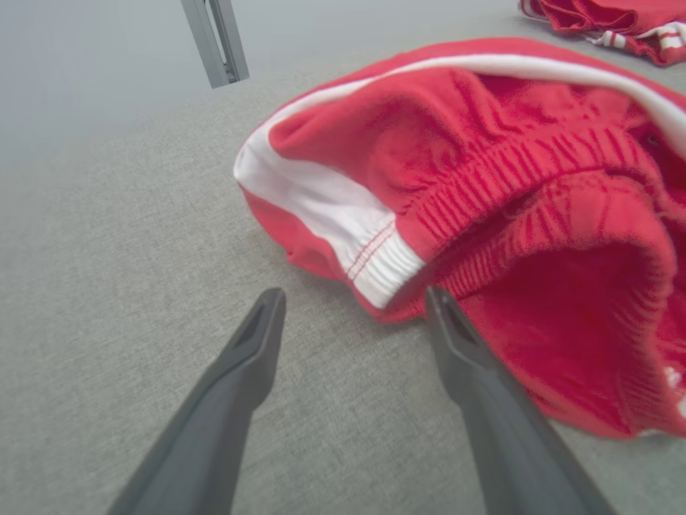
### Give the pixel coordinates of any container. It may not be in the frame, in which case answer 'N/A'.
N/A

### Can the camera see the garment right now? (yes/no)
Yes

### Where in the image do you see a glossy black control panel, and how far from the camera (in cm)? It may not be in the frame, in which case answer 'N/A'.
N/A

